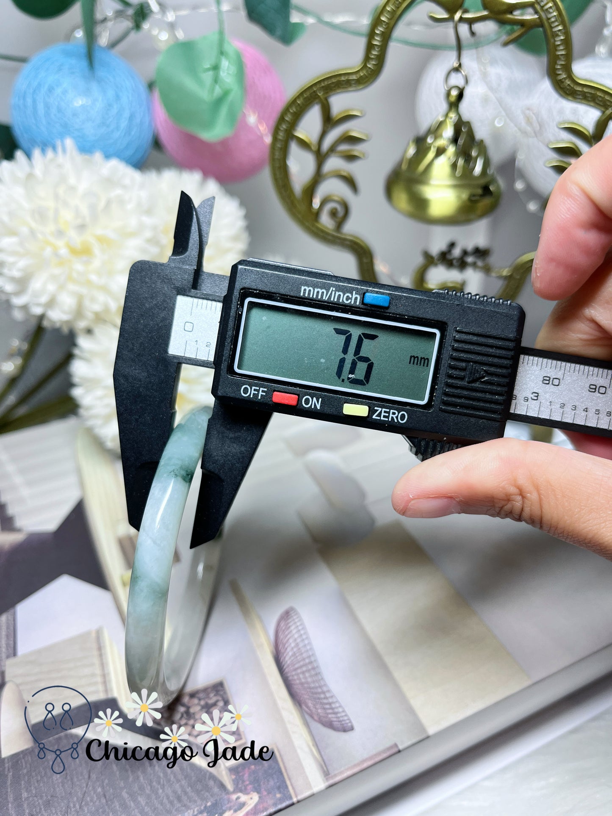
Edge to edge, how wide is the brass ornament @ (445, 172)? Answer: 4.5 centimetres
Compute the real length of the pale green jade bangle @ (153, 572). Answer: 7.3 centimetres
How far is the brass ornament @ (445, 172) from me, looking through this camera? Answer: 28.0 centimetres
